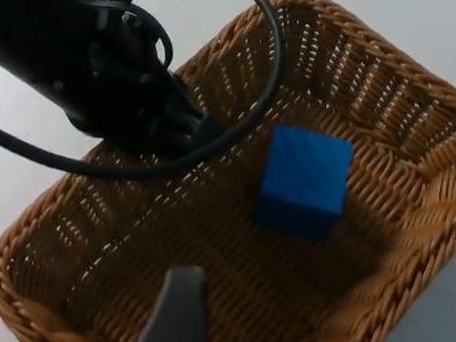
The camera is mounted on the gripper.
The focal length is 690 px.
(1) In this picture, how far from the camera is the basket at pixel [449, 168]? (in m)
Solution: 0.464 metres from the camera.
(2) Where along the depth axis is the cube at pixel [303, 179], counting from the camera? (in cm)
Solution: 42.6 centimetres.
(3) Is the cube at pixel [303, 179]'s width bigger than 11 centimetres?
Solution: No.
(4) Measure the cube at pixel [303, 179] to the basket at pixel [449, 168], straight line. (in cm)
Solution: They're about 11.1 centimetres apart.
